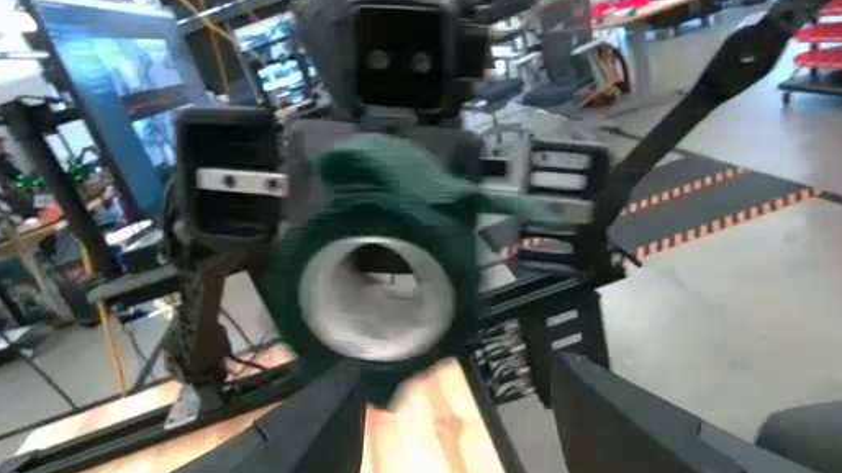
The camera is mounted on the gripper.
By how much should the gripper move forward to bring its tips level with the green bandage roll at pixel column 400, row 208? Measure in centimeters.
1.6 centimeters
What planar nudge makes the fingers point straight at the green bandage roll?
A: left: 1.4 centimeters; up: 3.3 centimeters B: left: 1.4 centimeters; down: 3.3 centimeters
A
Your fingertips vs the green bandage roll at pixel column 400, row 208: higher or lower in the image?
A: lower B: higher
A
